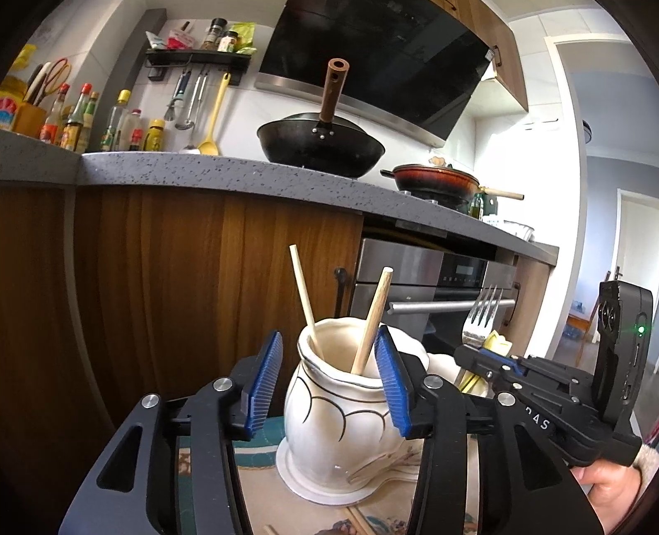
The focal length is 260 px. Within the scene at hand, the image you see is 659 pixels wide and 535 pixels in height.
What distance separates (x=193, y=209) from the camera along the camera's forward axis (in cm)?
30.0

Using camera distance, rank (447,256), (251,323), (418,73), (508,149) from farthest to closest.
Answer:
(508,149) > (418,73) > (447,256) > (251,323)

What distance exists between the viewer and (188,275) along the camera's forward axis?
31.6 cm

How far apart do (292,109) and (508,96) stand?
1042 millimetres

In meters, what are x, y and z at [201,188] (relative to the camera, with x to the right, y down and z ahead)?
(-0.166, -0.103, 0.289)

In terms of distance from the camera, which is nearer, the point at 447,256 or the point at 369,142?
the point at 447,256

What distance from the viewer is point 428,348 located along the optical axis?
552 mm

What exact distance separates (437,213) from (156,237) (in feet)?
1.494

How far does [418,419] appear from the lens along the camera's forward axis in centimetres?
6.6

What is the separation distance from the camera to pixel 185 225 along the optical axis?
30.0cm

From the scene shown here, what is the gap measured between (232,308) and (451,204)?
0.752 metres

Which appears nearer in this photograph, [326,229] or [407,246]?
[326,229]

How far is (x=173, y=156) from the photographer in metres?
0.250

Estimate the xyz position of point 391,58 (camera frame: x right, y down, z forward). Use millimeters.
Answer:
(238, -807, 715)

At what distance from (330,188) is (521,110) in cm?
134.1

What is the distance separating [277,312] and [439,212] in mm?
331

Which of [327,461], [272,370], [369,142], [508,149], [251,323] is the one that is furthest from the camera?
[508,149]

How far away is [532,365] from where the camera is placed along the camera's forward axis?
14.8 centimetres

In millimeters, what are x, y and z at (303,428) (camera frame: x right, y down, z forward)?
(-16, 98, 133)

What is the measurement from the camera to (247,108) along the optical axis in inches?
29.90

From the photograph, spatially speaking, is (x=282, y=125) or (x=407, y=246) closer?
(x=407, y=246)

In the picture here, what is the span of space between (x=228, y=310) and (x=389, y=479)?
0.991ft

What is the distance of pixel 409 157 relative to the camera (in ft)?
3.503
